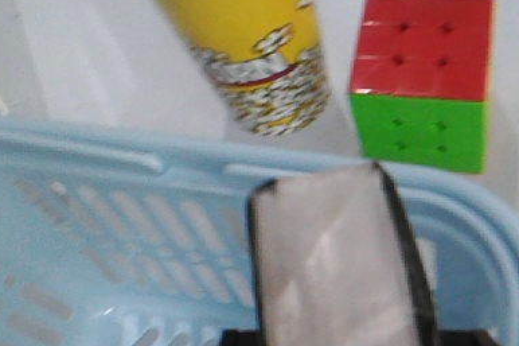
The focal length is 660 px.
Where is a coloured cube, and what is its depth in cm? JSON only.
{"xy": [420, 82], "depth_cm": 41.6}
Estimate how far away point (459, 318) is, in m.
0.34
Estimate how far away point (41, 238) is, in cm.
38.3
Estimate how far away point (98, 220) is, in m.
0.36
